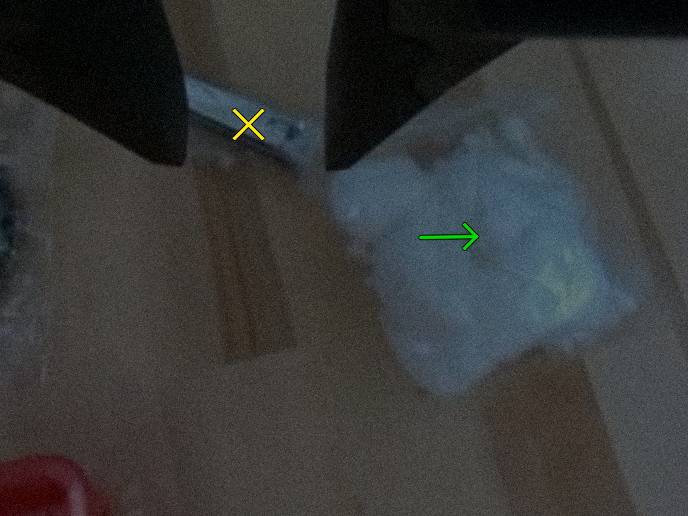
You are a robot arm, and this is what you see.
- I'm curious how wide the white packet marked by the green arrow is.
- 2.7 in
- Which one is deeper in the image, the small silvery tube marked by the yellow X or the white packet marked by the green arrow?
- the small silvery tube
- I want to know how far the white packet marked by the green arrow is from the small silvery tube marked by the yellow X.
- 3.3 in
